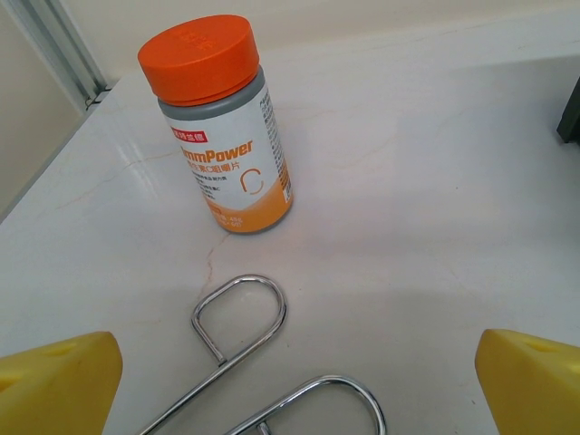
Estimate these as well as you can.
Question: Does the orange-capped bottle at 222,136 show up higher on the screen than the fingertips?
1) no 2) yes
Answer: 2)

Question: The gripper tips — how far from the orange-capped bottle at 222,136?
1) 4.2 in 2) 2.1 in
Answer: 1)

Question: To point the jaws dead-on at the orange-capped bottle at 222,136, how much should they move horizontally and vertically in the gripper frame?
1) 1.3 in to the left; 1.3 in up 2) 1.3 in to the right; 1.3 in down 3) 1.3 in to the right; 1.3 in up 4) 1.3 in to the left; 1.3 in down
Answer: 1)

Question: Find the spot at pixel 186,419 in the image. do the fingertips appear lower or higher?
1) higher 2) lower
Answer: 1)

